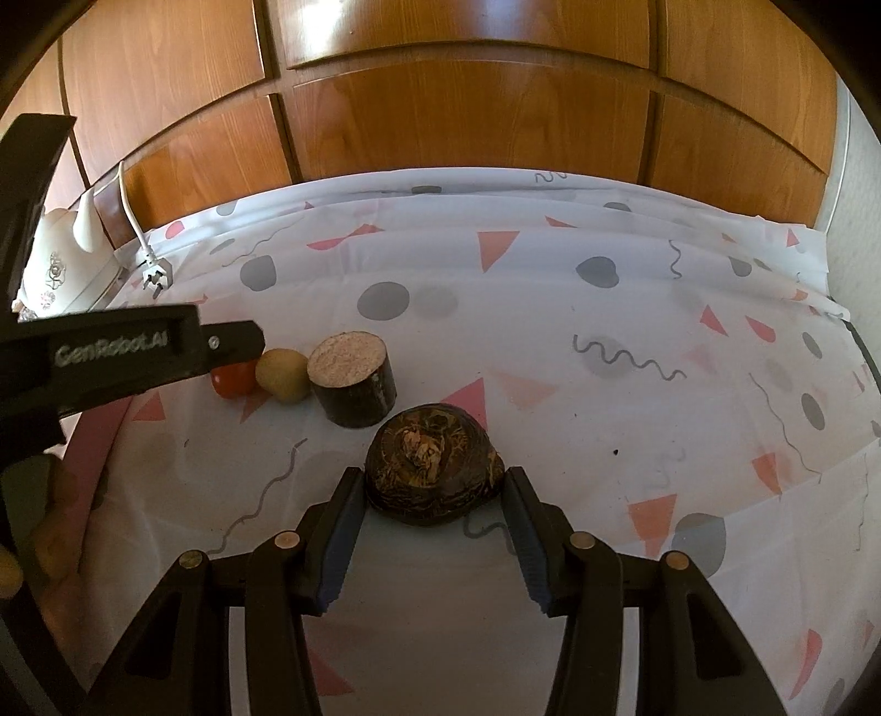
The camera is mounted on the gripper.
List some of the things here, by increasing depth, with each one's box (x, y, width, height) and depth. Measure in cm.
1. brown yam piece: [365, 404, 139, 121]; 10.3 cm
2. brown yam piece: [307, 332, 89, 96]; 12.9 cm

